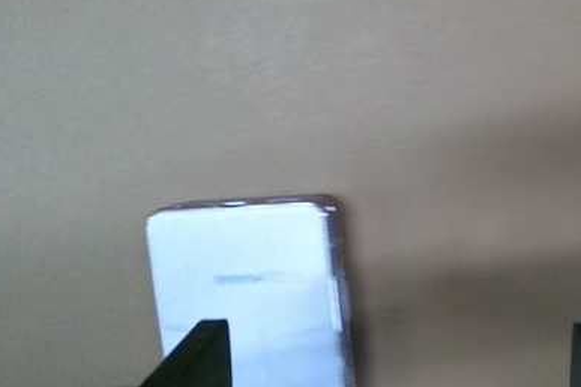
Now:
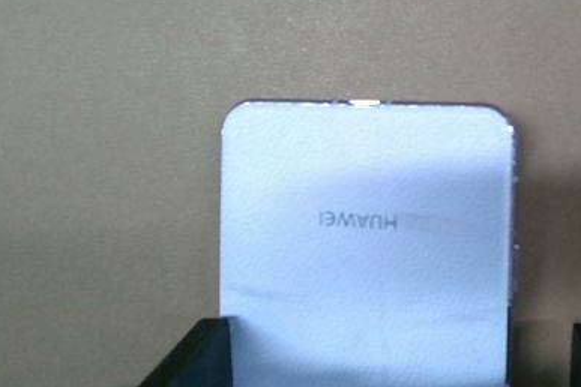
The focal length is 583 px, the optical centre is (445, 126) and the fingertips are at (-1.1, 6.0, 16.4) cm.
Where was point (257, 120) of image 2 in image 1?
[167, 223]
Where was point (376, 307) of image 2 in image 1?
[257, 330]
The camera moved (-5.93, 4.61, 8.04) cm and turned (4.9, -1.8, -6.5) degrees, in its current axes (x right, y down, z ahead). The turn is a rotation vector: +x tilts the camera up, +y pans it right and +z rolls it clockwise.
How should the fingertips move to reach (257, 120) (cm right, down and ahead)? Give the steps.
Match in image 1: (167, 223)
Lens distortion: small
With the camera's turn undone = (167, 223) rotated by (-4.9, 1.8, 6.5) degrees = (173, 242)
Shift in y = 242 - 120 = 122 px
Pixels from centre = 242 - 126 = 116 px
Depth = (focal length * move down - pixels from centre * move ahead) / shift = (583 * 4.61 - 116 * 8.04) / 122 = (2687.63 - 932.64) / 122 = 1754.99 / 122 = 14.4 cm
Right of the camera = (x - centre x) * depth / focal length = (257 - 445) * 14.4 / 583 = -4.6 cm
Down from the camera = (y - centre y) * depth / focal length = (120 - 126) * 14.4 / 583 = -0.1 cm
Offset = (right, down, depth) - fingertips = (-4.6, -0.1, 14.4) - (-1.1, 6.0, 16.4) = (-3.5, -6.1, -2.0) cm
If I closed now, would that point be between the fingertips? no
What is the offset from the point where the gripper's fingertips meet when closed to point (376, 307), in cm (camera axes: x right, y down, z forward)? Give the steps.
Match in image 1: (257, 330)
Lens distortion: small
With the camera's turn undone = (257, 330) rotated by (-4.9, 1.8, 6.5) degrees = (246, 363)
Shift in x = 246 - 376 = -130 px
Pixels from centre = 246 - 445 = -199 px
Depth = (focal length * move right - pixels from centre * move ahead) / shift = (583 * (-5.93) - (-199) * 8.04) / (-130) = (-3457.19 - (-1599.96)) / (-130) = -1857.23 / (-130) = 14.3 cm
Right of the camera = (x - centre x) * depth / focal length = (376 - 445) * 14.3 / 583 = -1.7 cm
Down from the camera = (y - centre y) * depth / focal length = (307 - 126) * 14.3 / 583 = 4.4 cm
Offset = (right, down, depth) - fingertips = (-1.7, 4.4, 14.3) - (-1.1, 6.0, 16.4) = (-0.6, -1.6, -2.1) cm
If I closed now, would that point be between the fingertips? maybe
